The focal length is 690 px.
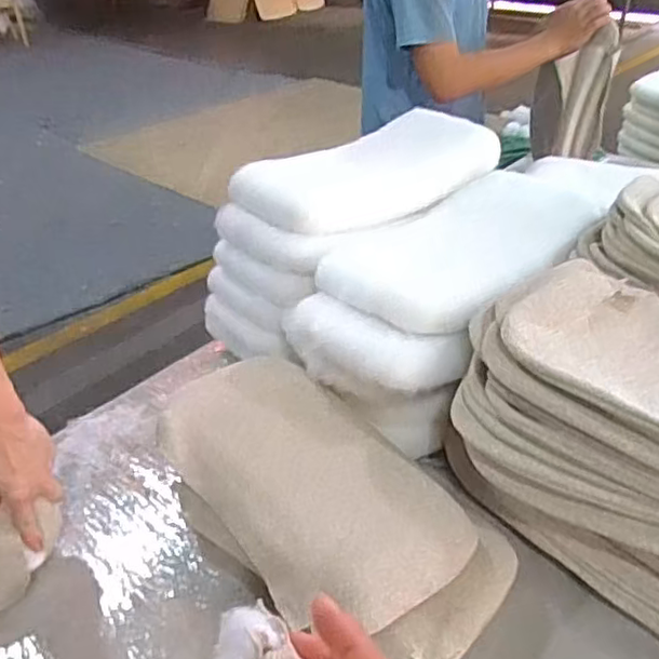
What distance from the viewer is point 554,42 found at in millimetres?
1456

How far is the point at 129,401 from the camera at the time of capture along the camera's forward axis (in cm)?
114.7

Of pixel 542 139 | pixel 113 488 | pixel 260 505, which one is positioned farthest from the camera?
pixel 542 139

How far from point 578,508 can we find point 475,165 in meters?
0.660

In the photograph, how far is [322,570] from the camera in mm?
711

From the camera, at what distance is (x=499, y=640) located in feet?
2.502

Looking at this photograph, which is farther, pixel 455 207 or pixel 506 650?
pixel 455 207

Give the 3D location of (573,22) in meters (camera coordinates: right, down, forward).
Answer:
(0.507, -0.639, 1.429)

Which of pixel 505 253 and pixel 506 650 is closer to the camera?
pixel 506 650

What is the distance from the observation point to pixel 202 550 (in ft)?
2.947

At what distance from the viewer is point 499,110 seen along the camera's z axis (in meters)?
2.132

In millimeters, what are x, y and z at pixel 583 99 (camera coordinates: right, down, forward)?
(547, -494, 1477)

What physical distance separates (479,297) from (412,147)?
412 mm

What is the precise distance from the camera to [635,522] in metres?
0.689

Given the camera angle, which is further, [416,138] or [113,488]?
[416,138]

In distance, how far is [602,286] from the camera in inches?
33.44

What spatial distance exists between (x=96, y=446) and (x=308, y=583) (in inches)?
19.47

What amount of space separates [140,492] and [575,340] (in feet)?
2.072

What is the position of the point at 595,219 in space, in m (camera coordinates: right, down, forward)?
(0.413, -0.170, 1.066)

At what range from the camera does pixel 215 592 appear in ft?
2.768

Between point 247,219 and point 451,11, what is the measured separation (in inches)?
26.79

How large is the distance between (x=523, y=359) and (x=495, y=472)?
14.3cm

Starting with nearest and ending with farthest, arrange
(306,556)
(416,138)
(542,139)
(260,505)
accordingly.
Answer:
(306,556) < (260,505) < (416,138) < (542,139)
